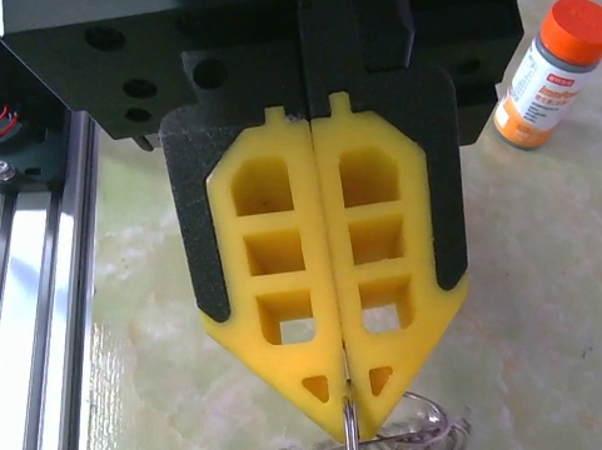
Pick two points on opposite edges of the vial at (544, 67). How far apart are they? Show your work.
Physical size ≈ 5.0 cm
Endpoints: (525, 55), (580, 90)
Size in pixels = √((580 − 525)² + (90 − 55)²) = 65 px
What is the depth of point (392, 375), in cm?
9.5
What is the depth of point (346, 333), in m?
0.093
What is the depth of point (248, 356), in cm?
9.3
